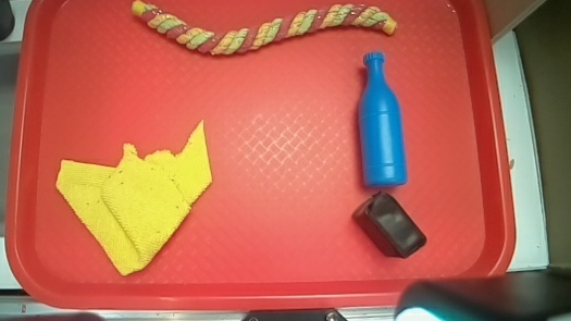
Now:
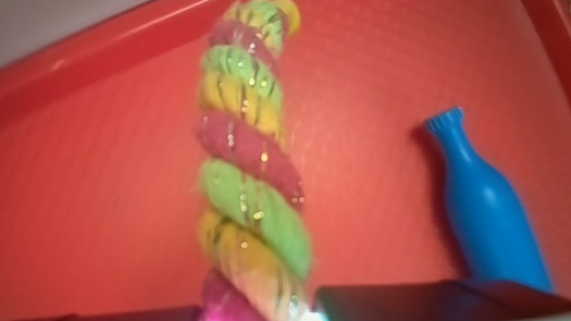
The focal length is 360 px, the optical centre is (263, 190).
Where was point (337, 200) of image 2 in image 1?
[301, 89]
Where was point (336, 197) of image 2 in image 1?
[302, 87]
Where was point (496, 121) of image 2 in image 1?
[415, 87]
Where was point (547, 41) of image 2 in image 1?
[468, 57]
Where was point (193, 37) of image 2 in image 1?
out of view
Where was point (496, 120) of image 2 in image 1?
[415, 87]
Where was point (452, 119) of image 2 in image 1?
[378, 60]
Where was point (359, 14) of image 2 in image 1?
[355, 2]
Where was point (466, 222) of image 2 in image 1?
[365, 117]
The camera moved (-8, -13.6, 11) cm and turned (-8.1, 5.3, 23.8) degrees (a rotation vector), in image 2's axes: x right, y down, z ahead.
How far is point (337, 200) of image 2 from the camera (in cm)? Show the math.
Same point in image 1: (301, 89)
Lens distortion: small
With the camera's turn undone = (301, 89) rotated by (8.1, -5.3, -23.8) degrees = (213, 33)
Disparity in y = 33 - 200 = -167 px
Pixels from centre = 33 - 190 = -157 px
Depth = (focal length * move down - pixels from centre * move ahead) / disparity = (360 * (-13.6) - (-157) * 11) / (-167) = (-4896 - (-1727)) / (-167) = -3169 / (-167) = 19.0 cm
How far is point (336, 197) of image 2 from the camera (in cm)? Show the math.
Same point in image 1: (302, 87)
Lens distortion: small
With the camera's turn undone = (302, 87) rotated by (8.1, -5.3, -23.8) degrees = (213, 30)
Disparity in y = 30 - 197 = -167 px
Pixels from centre = 30 - 190 = -160 px
Depth = (focal length * move down - pixels from centre * move ahead) / disparity = (360 * (-13.6) - (-160) * 11) / (-167) = (-4896 - (-1760)) / (-167) = -3136 / (-167) = 18.8 cm
